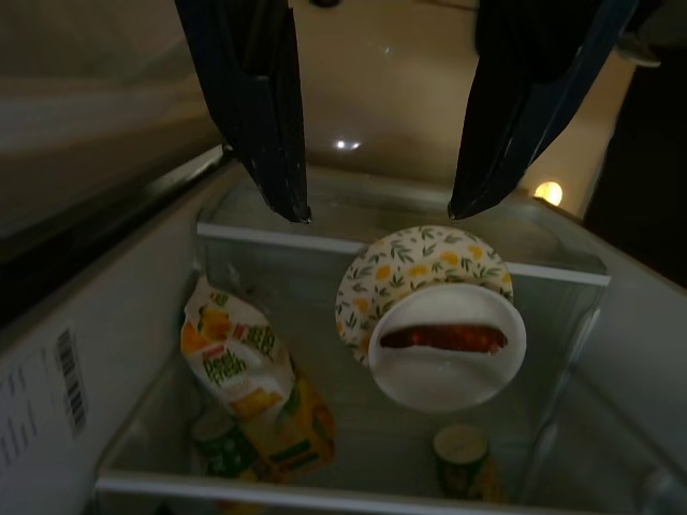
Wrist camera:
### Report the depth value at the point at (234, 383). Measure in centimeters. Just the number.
28.8

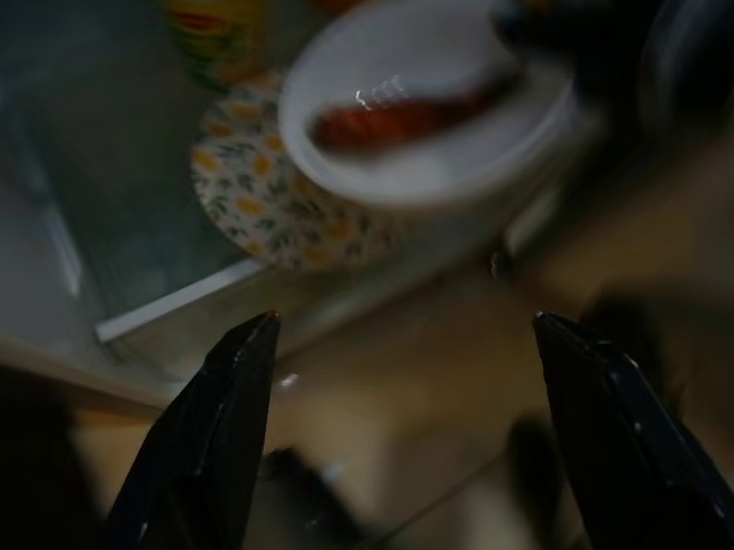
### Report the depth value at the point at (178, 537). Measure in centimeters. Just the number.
6.6

